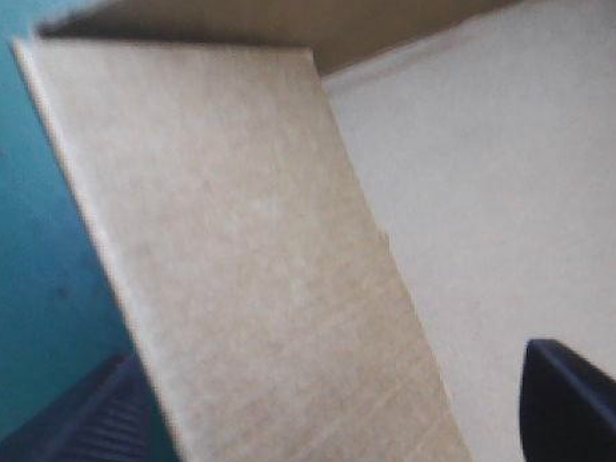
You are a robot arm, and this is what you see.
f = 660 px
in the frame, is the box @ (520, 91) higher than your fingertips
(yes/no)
yes
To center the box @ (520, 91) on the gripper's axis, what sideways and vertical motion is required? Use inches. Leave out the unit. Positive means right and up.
2.8, 1.2
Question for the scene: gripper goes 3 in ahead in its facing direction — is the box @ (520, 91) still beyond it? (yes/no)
yes
